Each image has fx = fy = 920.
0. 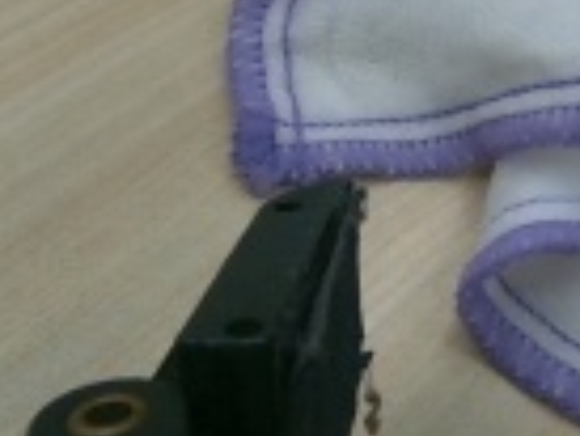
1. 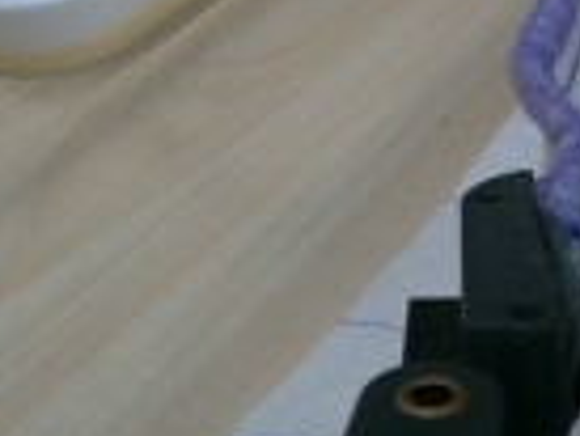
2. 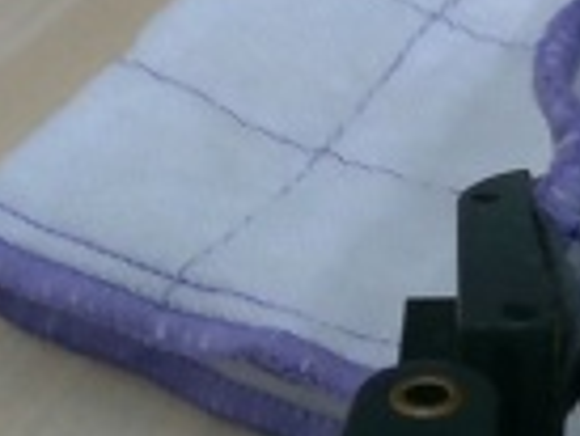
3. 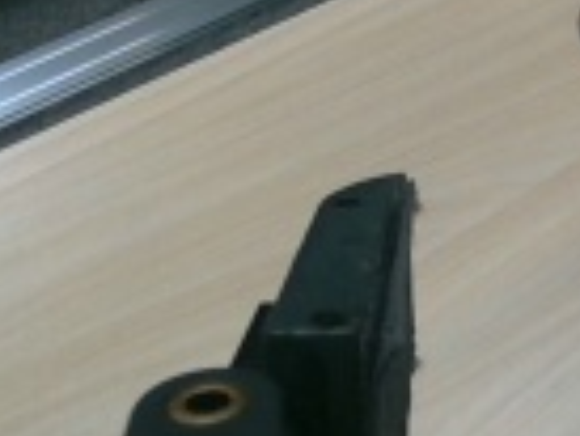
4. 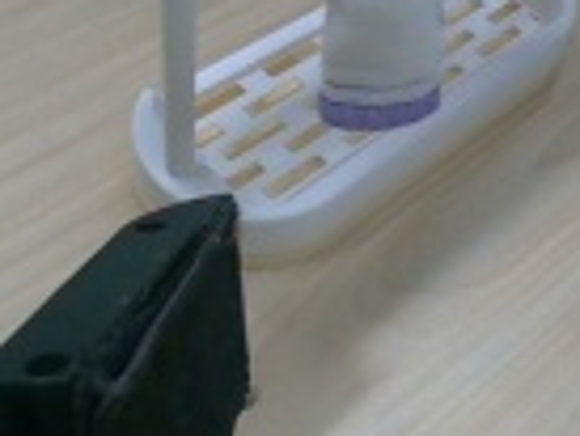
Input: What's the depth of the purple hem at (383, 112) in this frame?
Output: The range from the camera to the purple hem at (383, 112) is 19.8 centimeters.
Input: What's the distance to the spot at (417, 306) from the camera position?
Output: The distance between the lens and the spot at (417, 306) is 26.0 centimeters.
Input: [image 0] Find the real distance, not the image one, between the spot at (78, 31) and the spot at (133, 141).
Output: The spot at (78, 31) and the spot at (133, 141) are 2.6 centimeters apart.
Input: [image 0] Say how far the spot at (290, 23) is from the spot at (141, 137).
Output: The segment joining the spot at (290, 23) and the spot at (141, 137) has a length of 3.5 centimeters.
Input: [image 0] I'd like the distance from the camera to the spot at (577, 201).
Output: The spot at (577, 201) is at a depth of 14.4 centimeters.
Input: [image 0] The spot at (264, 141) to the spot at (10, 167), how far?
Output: The actual distance between the spot at (264, 141) and the spot at (10, 167) is close to 4.0 centimeters.
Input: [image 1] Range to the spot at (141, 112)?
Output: The spot at (141, 112) has a depth from the camera of 26.4 centimeters.
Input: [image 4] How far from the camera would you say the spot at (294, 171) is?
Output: Along the camera's viewing axis, the spot at (294, 171) is 27.1 centimeters out.
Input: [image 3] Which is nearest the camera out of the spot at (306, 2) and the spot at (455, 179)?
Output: The spot at (306, 2) and the spot at (455, 179) differ in depth, and the closer of them is the spot at (455, 179).
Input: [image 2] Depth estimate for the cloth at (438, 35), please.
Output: The distance between the lens and the cloth at (438, 35) is 20.6 centimeters.
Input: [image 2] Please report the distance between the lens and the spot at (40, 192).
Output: From where the picture was taken, the spot at (40, 192) is about 18.7 centimeters away.
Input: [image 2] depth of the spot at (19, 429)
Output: The range from the camera to the spot at (19, 429) is 16.4 centimeters.
